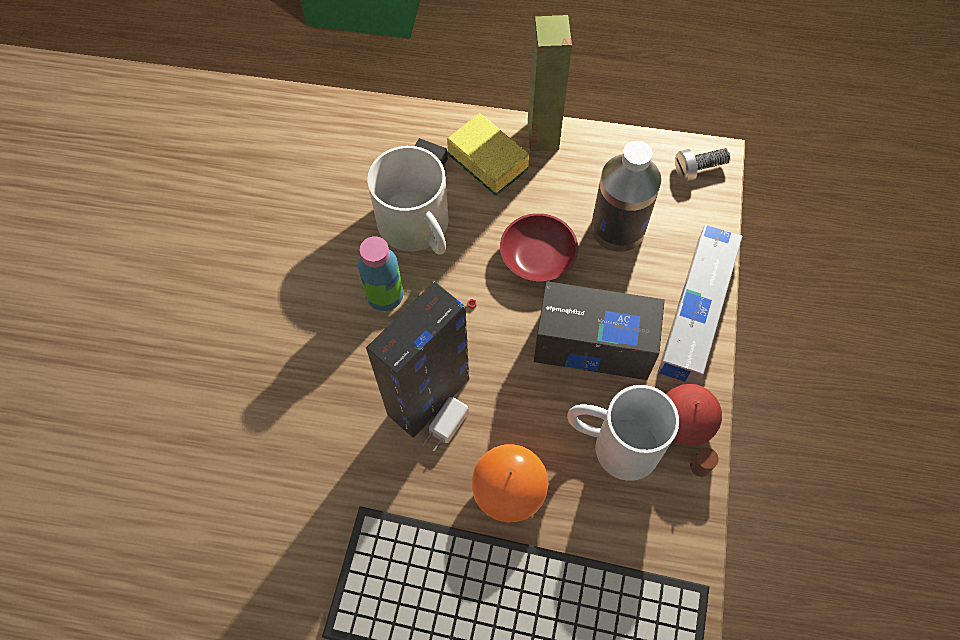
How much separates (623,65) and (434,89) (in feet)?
1.666

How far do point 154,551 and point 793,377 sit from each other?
1.465 meters

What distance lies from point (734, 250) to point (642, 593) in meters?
0.395

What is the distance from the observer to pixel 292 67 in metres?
2.306

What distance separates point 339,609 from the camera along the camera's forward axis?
840 millimetres

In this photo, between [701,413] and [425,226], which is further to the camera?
[425,226]

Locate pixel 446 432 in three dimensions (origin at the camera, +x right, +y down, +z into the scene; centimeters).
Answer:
(-3.5, 11.8, 90.9)

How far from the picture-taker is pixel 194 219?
1.047 meters

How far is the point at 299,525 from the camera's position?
888 millimetres

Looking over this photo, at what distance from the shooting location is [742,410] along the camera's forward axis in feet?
6.184

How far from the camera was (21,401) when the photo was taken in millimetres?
949

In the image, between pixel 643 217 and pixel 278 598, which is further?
pixel 643 217

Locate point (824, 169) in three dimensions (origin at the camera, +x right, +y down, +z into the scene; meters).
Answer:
(0.859, -0.375, 2.152)

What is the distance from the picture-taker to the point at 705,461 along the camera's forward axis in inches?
34.71

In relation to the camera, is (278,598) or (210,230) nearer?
(278,598)

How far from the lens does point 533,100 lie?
3.283 feet

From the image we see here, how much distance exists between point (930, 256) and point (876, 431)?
18.91 inches

